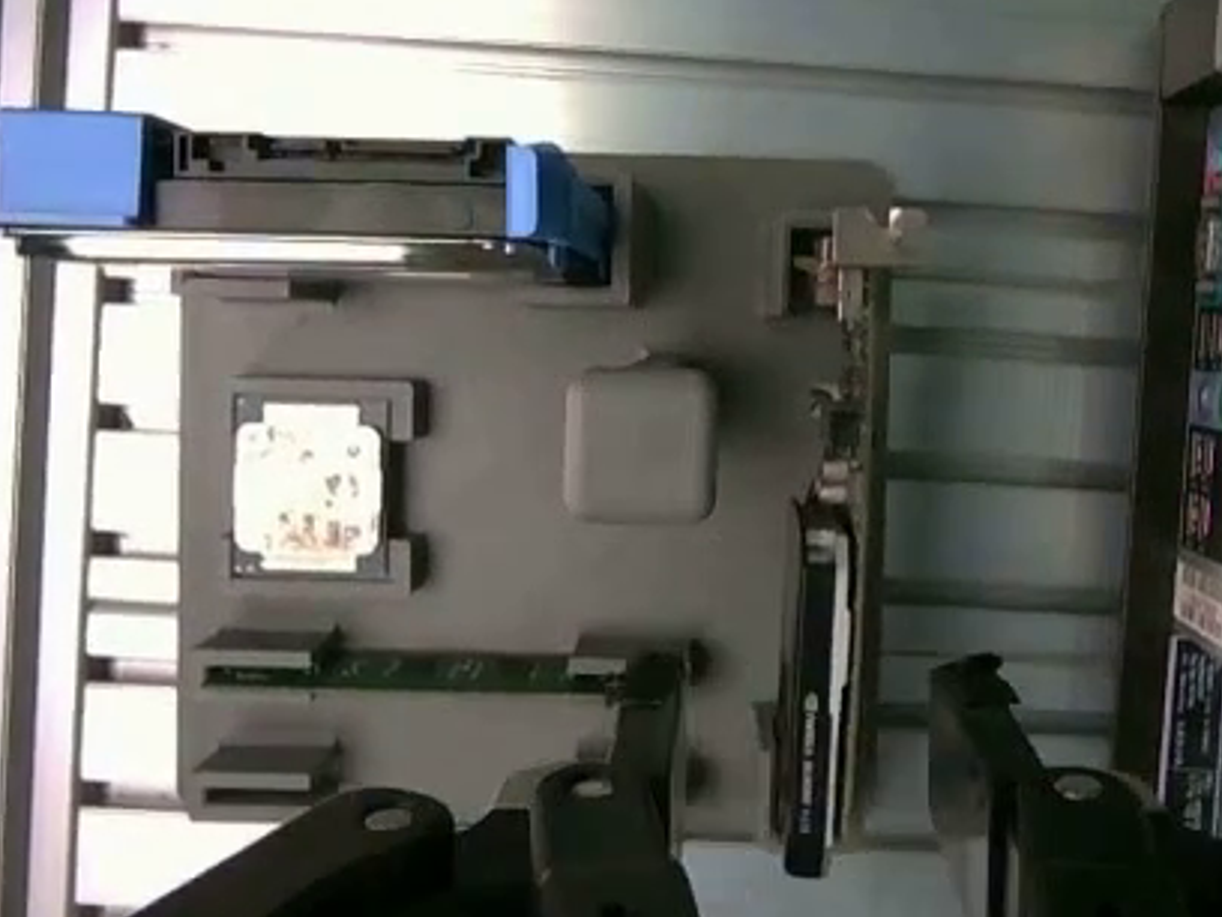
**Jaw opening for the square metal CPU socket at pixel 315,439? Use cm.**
4.8 cm

